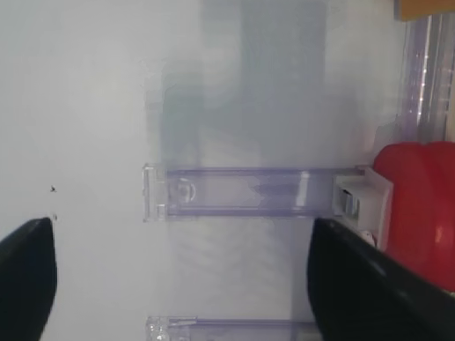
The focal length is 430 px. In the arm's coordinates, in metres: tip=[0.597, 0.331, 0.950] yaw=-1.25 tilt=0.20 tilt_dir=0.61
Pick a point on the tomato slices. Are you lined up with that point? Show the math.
Tomato slices: at (423, 208)
Going straight down, the gripper lands at: (191, 133)
Gap right in the picture ≈ 0.117 m
Gap up in the picture ≈ -0.025 m
Picture right, in the arm's axes = (cos(yaw), sin(yaw)) = (cos(-1.25), sin(-1.25)) = (0.315, -0.949)
Picture up, in the arm's axes = (-sin(yaw), cos(yaw)) = (0.949, 0.315)
Move = gap right * picture right + gap up * picture up = 0.117 * (0.315, -0.949) + (-0.025) * (0.949, 0.315) = (0.013, -0.119) m
Target = tip + move = (0.597, 0.331) + (0.013, -0.119) = (0.610, 0.212) m
Length of the move = sqrt(0.013^2 + (-0.119)^2) = 0.120 m
Lined up (within 0.02 m)? 0.120 >= 0.02, so no
